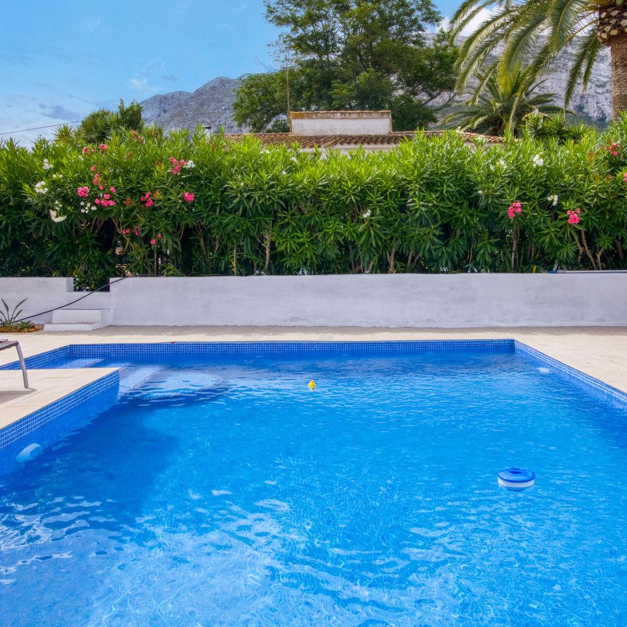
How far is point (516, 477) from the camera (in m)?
3.975
